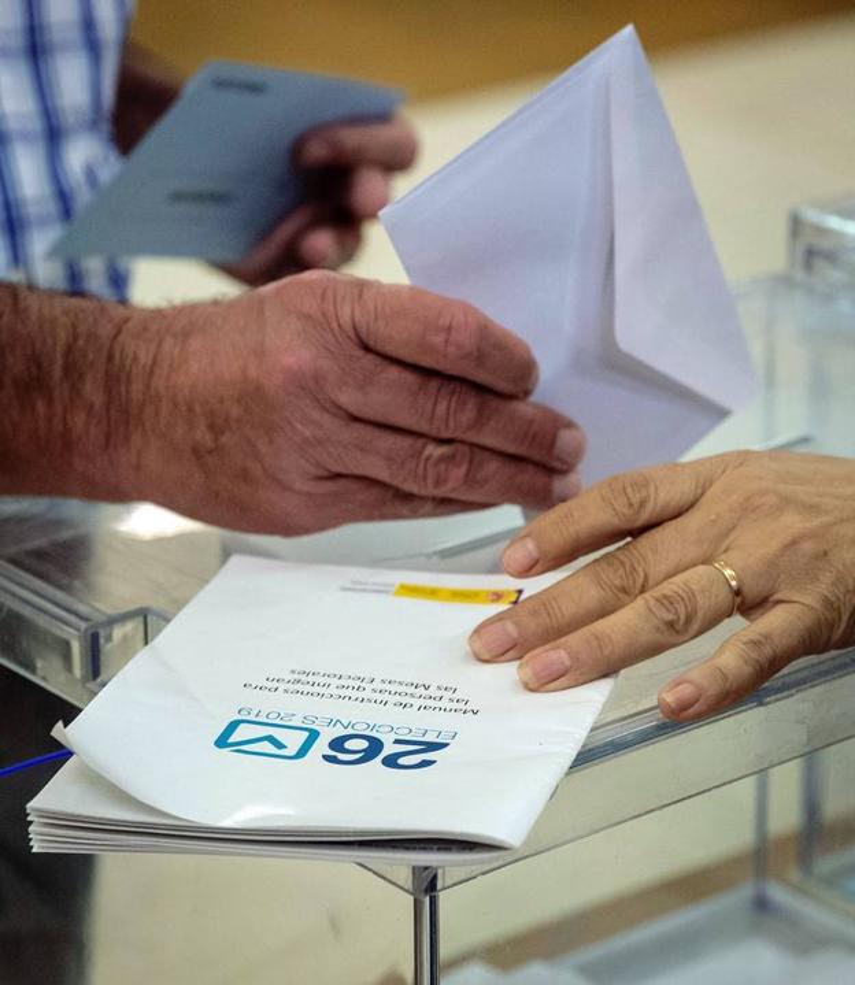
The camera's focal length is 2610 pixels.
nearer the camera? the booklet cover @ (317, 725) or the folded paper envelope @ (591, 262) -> the booklet cover
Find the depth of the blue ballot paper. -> 115.7 cm
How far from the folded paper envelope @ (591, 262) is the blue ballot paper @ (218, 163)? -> 31.1 cm
